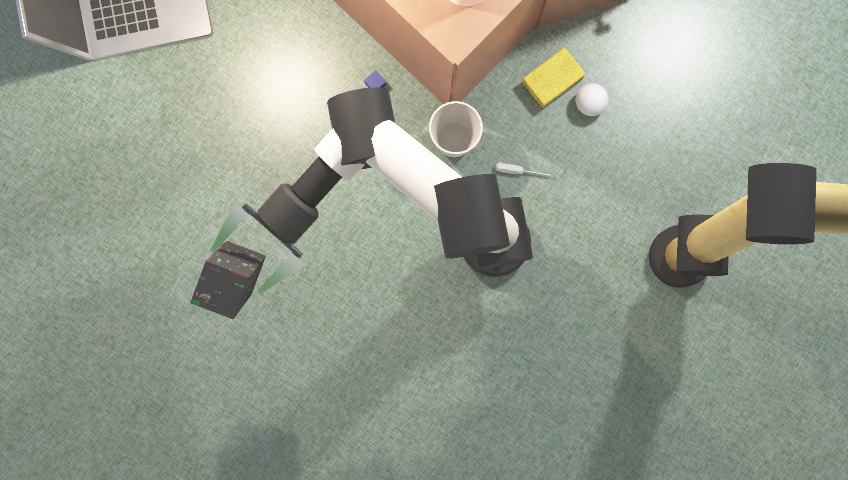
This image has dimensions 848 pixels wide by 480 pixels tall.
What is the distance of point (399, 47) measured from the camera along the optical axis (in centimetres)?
210.9

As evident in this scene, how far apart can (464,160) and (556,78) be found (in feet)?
0.701

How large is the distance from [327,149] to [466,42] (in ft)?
0.915

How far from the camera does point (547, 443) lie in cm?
214.5

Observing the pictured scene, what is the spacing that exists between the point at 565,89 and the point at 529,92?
66mm

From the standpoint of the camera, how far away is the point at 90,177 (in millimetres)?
2194

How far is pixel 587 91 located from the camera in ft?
7.084

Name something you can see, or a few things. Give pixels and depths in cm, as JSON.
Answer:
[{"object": "ball", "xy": [592, 99], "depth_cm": 215.5}, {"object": "sponge", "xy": [553, 78], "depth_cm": 218.0}]

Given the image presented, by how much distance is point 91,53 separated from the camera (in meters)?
2.207

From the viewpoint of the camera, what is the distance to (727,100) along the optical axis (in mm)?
2212

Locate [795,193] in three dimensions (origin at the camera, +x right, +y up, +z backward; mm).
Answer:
(442, 55, -1493)

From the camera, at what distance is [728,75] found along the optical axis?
2.217 meters

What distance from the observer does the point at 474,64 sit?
201.5cm

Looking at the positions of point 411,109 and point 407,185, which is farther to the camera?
point 411,109

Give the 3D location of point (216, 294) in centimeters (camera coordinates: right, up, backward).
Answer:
(-29.5, -7.8, -178.6)

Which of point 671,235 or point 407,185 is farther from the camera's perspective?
point 671,235

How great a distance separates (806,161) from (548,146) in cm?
45.3
